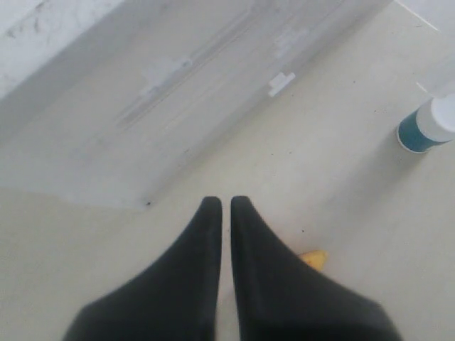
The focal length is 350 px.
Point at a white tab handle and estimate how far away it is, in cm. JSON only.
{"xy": [282, 83], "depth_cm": 36.0}
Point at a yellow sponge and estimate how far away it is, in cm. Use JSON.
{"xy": [314, 259], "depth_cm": 30.5}
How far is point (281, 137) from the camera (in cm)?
34.7
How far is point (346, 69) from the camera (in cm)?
35.5
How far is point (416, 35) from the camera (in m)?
0.355
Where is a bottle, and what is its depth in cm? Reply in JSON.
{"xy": [430, 127], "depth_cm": 27.6}
